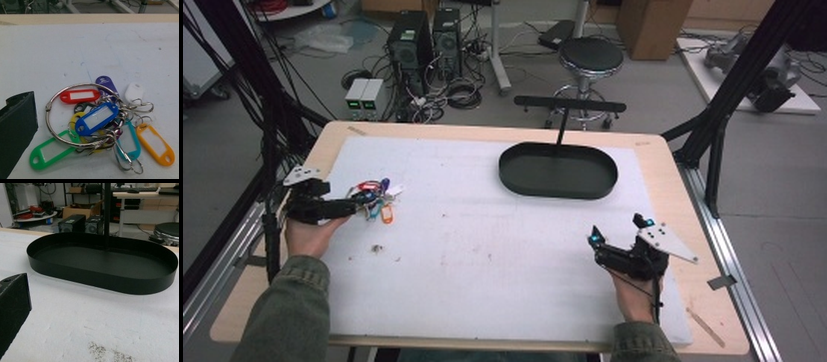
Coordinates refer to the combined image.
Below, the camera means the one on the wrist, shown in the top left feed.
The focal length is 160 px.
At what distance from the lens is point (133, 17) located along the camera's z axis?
0.397 m

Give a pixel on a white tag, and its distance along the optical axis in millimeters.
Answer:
[133,91], 213 millimeters

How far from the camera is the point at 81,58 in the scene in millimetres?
251

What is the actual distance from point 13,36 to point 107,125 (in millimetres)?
220

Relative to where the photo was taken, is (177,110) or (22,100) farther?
(177,110)

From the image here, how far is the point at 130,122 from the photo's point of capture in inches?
6.85

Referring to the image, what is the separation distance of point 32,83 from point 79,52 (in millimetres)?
91

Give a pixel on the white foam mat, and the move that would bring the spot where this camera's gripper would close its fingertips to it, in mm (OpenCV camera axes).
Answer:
(51, 52), offset (-73, -65, 141)

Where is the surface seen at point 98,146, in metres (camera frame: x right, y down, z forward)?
(0.009, 0.052, 0.147)

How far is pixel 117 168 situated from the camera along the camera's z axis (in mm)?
151

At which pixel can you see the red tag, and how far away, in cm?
[79, 96], 19.7 cm

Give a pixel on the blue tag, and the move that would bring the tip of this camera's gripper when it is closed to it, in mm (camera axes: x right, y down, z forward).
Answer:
(96, 118), offset (-8, 21, 49)

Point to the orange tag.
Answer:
[155,144]

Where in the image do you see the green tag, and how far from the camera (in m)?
(50, 153), 0.149 m

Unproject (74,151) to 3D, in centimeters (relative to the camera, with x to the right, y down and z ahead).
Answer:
(-1.5, 6.1, 15.8)

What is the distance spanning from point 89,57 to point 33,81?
92 millimetres

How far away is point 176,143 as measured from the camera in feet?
0.564

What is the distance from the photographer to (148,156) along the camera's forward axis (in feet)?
0.526

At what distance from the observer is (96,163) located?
153mm

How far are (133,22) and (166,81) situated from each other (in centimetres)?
20.6

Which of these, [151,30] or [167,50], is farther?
[151,30]

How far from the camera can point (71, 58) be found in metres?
0.249

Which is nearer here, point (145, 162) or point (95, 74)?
point (145, 162)
